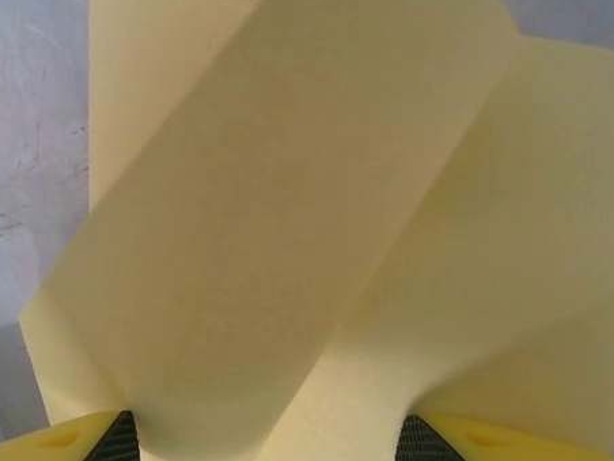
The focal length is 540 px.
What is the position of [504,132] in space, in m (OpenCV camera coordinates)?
(0.025, -0.012, 0.070)

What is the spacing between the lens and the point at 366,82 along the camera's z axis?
0.070m

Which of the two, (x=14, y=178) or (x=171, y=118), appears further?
(x=14, y=178)

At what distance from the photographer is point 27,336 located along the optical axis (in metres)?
0.107

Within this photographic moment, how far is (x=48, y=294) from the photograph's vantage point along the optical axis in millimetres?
101

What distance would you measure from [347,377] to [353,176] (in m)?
0.037

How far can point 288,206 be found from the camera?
7.9 cm

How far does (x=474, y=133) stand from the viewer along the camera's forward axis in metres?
0.071

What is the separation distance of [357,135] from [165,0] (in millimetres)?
35

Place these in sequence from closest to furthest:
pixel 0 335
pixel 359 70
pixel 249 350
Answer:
pixel 359 70
pixel 249 350
pixel 0 335

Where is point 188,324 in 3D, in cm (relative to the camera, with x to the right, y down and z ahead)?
(-2.0, 1.6, 9.0)

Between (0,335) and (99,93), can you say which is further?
(0,335)

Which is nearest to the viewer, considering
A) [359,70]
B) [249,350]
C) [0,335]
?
[359,70]

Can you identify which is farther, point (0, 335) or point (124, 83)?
point (0, 335)

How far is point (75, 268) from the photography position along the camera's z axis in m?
0.096

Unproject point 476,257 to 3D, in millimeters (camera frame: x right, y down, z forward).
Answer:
(24, 4, 77)

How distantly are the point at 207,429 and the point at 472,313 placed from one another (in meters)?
0.054

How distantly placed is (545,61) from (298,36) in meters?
0.030

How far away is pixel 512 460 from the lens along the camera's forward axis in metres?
0.071

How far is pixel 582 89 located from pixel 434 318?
37 millimetres

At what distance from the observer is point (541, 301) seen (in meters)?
0.076

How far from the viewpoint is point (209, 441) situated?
10.1 centimetres
